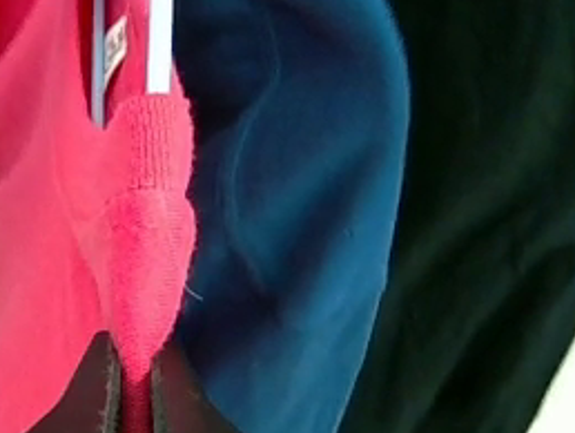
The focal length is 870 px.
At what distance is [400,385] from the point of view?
0.419 meters

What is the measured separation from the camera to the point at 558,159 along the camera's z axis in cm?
34.5

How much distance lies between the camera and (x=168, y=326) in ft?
0.420

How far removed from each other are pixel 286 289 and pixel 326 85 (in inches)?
2.48

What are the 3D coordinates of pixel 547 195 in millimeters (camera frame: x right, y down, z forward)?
(98, -8, 351)

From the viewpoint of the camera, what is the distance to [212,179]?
10.92 inches

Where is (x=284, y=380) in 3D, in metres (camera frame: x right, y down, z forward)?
(-0.002, 0.052, 0.278)

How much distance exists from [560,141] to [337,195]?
0.123 metres

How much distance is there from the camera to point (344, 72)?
25.0 cm

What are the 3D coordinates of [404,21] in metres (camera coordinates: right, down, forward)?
(0.044, -0.075, 0.347)

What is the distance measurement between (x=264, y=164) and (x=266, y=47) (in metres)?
0.037

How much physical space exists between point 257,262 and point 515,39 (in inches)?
5.33

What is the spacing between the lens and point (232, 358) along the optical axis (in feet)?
0.928

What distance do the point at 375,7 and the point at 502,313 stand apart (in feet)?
0.636

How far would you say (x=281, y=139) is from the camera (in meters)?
0.264

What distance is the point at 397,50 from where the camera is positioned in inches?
9.54

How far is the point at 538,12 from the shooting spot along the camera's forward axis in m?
0.329
